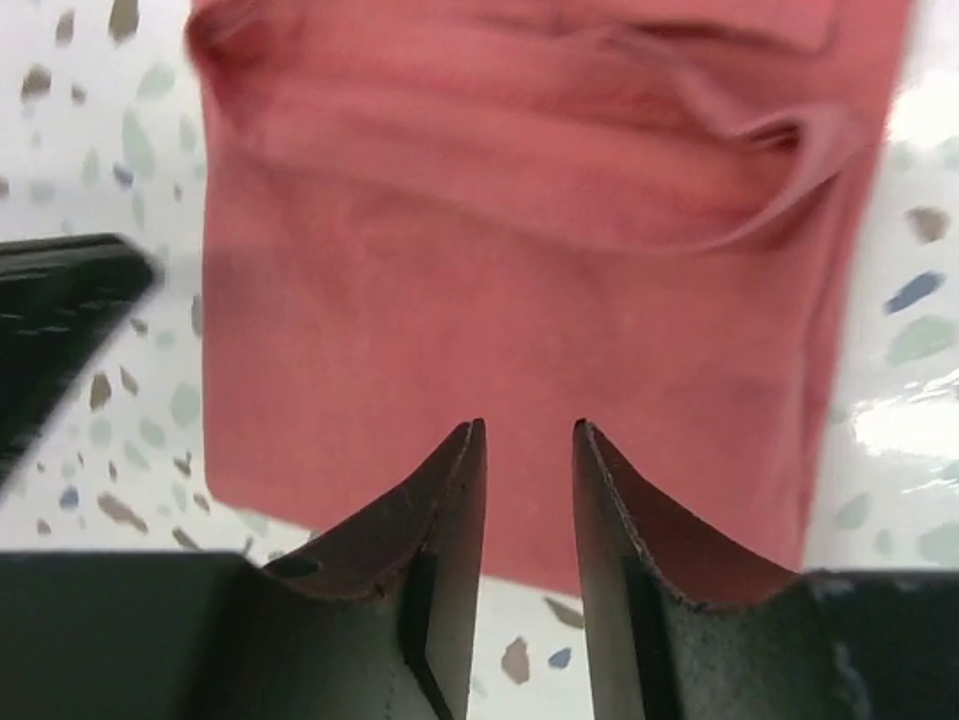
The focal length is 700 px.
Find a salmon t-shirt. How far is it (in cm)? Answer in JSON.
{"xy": [541, 169], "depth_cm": 20.8}
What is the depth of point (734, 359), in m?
0.213
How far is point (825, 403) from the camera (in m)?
0.212
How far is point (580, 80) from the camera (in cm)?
20.3
